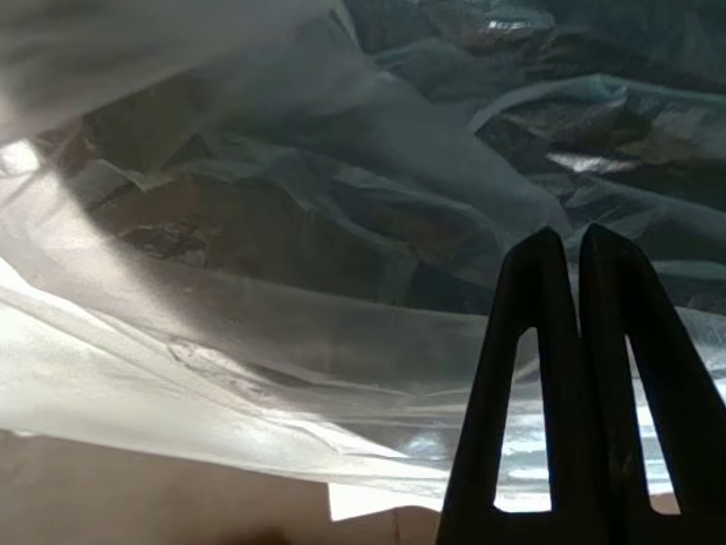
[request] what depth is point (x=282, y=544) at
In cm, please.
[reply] about 57.7 cm
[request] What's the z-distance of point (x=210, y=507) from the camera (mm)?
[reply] about 543 mm
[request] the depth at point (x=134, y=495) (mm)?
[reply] about 524 mm
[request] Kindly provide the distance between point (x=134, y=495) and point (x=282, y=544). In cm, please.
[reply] about 10.8 cm
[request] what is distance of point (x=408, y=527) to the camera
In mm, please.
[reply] about 602 mm
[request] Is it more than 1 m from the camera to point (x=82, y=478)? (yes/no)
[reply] no
